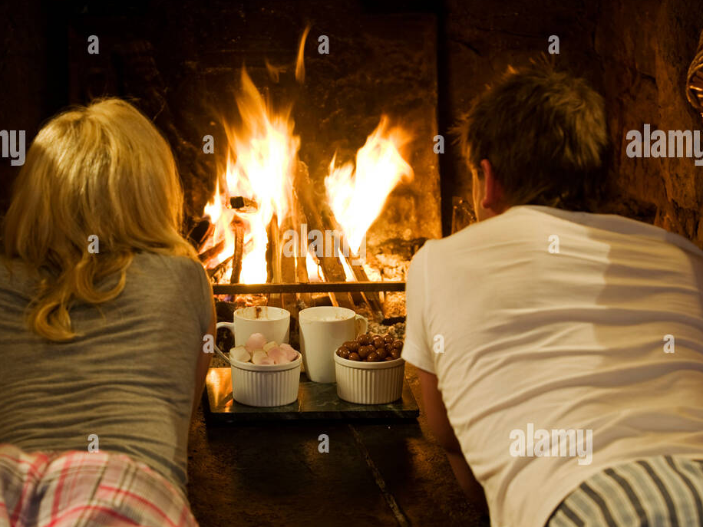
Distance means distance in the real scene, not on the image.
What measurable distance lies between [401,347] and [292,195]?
0.95 metres

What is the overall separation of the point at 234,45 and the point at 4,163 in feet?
2.70

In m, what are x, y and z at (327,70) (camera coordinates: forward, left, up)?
(3.15, 0.08, 0.64)

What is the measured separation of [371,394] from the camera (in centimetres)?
224

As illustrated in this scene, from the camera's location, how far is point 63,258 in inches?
60.8

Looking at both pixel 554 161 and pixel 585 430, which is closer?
pixel 585 430

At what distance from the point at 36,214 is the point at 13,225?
5 centimetres

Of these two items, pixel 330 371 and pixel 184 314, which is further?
pixel 330 371

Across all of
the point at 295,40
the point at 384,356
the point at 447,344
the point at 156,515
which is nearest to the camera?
the point at 156,515

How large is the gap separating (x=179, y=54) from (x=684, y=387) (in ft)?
7.13

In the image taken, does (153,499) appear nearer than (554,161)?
Yes

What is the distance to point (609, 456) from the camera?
1282 mm

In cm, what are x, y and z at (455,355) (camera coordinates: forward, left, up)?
(148, -16, -14)

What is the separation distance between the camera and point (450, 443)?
1.73 m

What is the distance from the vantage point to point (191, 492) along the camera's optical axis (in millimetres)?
1928

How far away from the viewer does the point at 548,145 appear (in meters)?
1.61

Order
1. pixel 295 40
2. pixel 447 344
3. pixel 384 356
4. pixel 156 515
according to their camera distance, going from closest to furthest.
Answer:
pixel 156 515, pixel 447 344, pixel 384 356, pixel 295 40

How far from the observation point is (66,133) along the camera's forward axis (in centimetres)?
162

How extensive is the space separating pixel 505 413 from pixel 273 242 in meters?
1.66

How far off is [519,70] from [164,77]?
1.67 m

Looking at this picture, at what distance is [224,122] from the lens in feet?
10.2

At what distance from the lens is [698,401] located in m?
1.37

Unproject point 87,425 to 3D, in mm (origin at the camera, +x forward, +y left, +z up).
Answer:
(1369, 385, -236)
